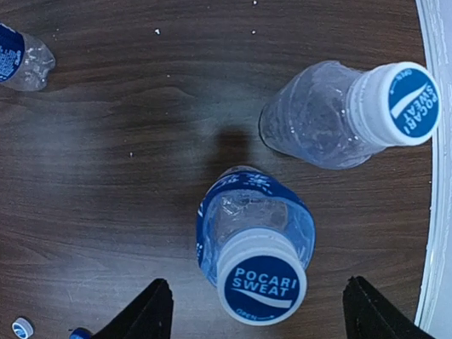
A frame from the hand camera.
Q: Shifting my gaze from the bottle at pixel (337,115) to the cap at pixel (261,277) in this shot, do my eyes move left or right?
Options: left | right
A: left
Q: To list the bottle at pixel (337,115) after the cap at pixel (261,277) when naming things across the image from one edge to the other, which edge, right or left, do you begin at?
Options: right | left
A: left
